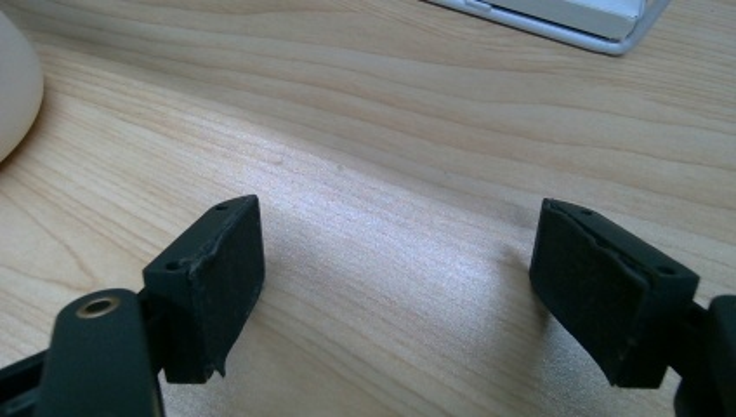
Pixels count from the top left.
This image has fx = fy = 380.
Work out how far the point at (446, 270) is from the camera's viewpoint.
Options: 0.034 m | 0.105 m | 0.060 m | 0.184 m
0.105 m
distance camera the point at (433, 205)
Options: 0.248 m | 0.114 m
0.114 m
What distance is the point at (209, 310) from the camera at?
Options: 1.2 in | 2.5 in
2.5 in
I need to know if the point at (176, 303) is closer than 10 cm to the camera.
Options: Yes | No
Yes
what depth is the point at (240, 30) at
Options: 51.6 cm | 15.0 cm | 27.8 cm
15.0 cm
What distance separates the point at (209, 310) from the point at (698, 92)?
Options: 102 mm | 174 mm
174 mm
